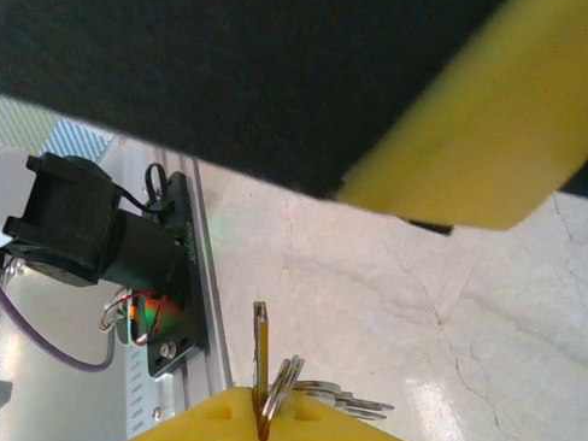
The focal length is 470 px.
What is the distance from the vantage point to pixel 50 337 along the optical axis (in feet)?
1.935

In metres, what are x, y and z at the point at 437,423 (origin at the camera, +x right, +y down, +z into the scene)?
(0.066, 0.093, 0.217)

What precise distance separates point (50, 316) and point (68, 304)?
57mm

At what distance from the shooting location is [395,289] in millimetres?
259

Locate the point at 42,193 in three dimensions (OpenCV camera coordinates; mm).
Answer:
(-177, -19, 320)

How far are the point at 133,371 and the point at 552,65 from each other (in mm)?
437

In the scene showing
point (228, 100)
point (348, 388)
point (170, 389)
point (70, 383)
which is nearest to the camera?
point (228, 100)

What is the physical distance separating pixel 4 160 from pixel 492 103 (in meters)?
0.340

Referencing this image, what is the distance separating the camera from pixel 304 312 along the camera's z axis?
0.299 meters

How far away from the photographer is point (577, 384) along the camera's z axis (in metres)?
0.188

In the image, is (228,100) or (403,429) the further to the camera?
(403,429)

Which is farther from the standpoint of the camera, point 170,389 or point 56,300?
point 56,300

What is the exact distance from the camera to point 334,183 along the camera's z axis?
0.136 ft

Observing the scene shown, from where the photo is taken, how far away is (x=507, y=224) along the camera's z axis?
0.218 feet

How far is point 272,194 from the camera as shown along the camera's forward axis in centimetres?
36.6

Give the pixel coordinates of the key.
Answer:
[259, 352]

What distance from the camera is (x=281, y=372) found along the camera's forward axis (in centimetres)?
8.7
